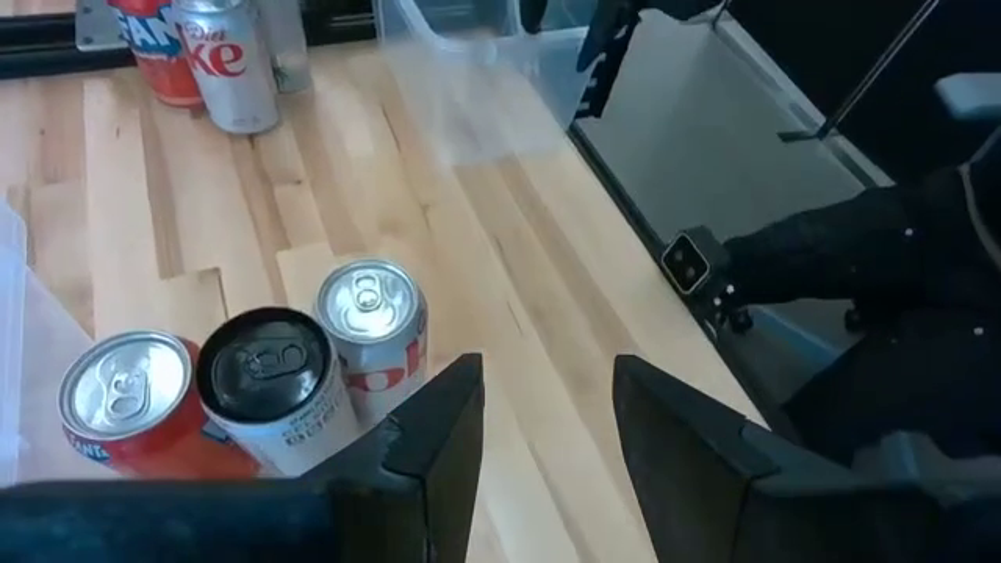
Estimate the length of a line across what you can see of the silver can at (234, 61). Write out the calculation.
True size ≈ 6.5 cm
Endpoints: (192, 72), (268, 53)
Apparent size = sqrt((268 - 192)^2 + (72 - 53)^2) = 78 px
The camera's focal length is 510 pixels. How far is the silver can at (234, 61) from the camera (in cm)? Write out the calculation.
Depth = focal length * true size / apparent size = 510 * 6.5 / 78 = 42.5 cm
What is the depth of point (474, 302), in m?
0.427
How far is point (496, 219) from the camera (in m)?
0.479
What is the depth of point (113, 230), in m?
0.412
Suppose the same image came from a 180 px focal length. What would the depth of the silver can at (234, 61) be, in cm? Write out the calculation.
Depth = focal length * true size / apparent size = 180 * 6.5 / 78 = 15.0 cm
